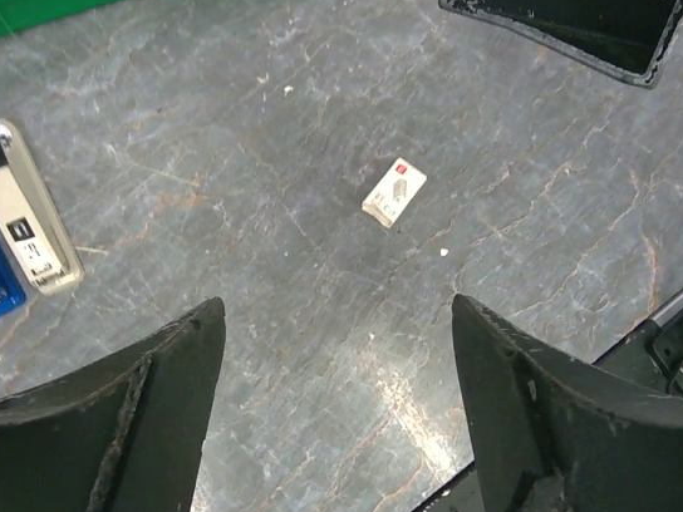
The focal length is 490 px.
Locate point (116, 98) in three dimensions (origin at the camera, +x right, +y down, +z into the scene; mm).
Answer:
(-193, -135, 417)

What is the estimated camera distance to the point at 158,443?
0.322ft

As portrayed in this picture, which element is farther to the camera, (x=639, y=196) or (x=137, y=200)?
(x=639, y=196)

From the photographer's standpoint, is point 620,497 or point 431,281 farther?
point 431,281

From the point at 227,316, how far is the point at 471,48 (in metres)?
0.357

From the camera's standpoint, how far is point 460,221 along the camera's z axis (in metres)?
0.440

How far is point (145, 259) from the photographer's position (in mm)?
386

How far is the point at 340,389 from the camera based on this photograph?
385mm

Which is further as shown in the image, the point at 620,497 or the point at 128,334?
the point at 128,334

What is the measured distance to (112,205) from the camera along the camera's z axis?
393 mm

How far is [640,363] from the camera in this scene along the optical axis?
1.414 feet

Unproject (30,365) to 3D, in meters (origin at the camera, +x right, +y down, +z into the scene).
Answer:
(-0.224, 0.079, 0.353)

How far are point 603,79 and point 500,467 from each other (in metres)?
0.526

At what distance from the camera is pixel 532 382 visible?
0.089 metres

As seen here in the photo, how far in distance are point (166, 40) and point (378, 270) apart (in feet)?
0.924

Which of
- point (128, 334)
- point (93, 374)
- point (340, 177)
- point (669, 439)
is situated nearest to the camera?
point (669, 439)

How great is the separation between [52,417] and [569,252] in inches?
18.04

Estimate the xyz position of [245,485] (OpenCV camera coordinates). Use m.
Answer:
(-0.069, 0.165, 0.356)

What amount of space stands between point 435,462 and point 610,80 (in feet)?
1.402

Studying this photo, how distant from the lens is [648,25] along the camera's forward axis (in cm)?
13.2

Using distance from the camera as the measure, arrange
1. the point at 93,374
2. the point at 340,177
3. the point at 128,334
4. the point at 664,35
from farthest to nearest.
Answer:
the point at 340,177 > the point at 128,334 > the point at 664,35 > the point at 93,374

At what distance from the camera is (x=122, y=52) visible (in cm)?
42.9

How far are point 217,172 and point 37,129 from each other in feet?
0.491
